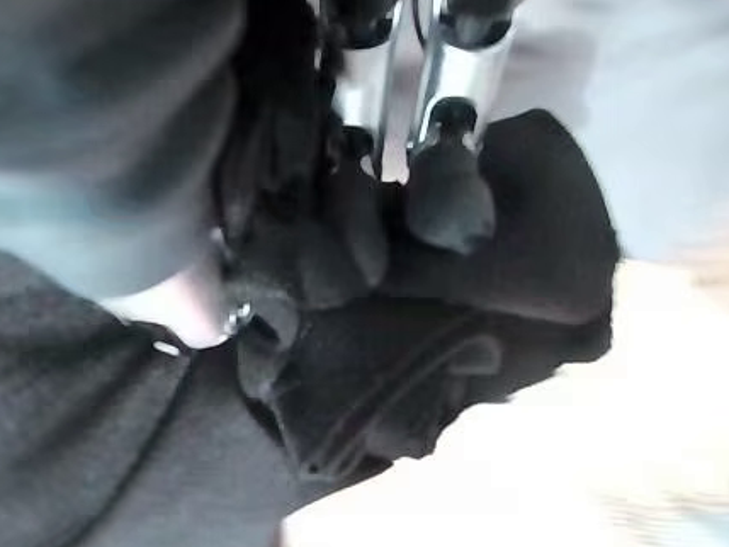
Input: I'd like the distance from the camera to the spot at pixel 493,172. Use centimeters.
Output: It's 12.6 cm away.
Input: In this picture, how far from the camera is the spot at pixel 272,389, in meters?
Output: That's 0.103 m.
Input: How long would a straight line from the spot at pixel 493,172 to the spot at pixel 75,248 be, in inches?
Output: It comes to 3.5 in.
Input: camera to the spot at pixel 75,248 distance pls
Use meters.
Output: Roughly 0.082 m.
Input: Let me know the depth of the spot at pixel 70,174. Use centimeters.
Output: I'd say 6.7 cm.
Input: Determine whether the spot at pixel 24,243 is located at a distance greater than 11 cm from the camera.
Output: No
